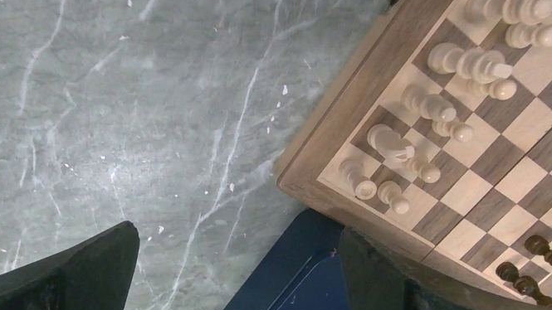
**If we only count the gripper's forward direction, how far is the board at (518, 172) from the fingertips? (Unit: centimetres)**
9.4 cm.

**is the board on the gripper's right side**
Yep.

